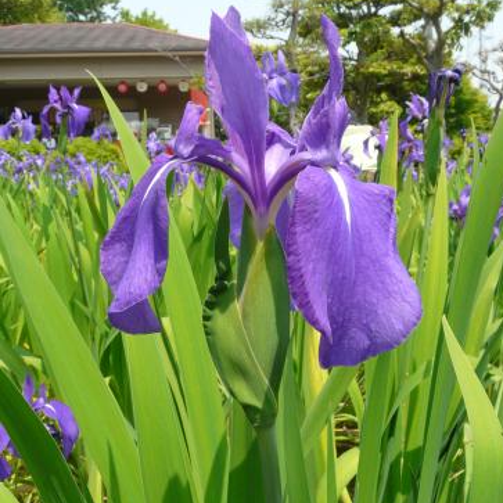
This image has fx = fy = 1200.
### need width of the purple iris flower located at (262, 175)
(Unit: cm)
About 10.8 cm

